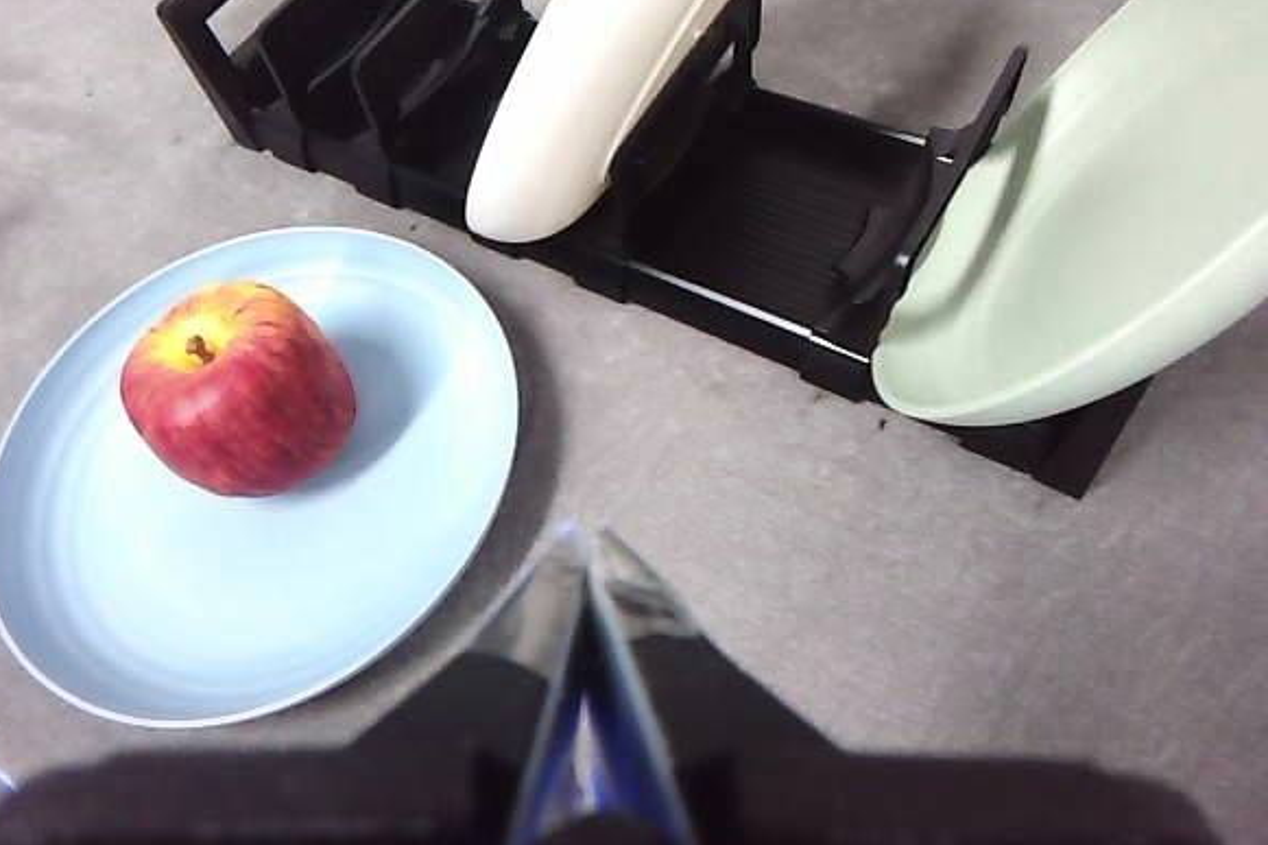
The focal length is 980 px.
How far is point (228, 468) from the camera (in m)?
0.325
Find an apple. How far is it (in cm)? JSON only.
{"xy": [236, 389], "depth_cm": 31.5}
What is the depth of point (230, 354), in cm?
31.8
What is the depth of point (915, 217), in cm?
33.6
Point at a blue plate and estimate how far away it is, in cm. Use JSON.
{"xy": [169, 603], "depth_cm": 34.6}
